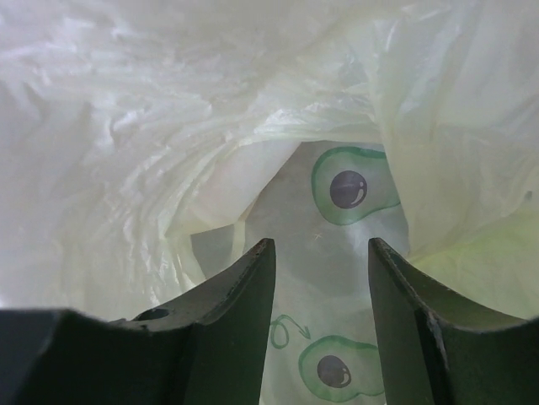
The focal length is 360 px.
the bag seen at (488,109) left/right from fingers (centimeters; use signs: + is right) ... 9
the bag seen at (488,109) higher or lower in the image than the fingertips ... higher
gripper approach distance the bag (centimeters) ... 8
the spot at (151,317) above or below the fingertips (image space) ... below
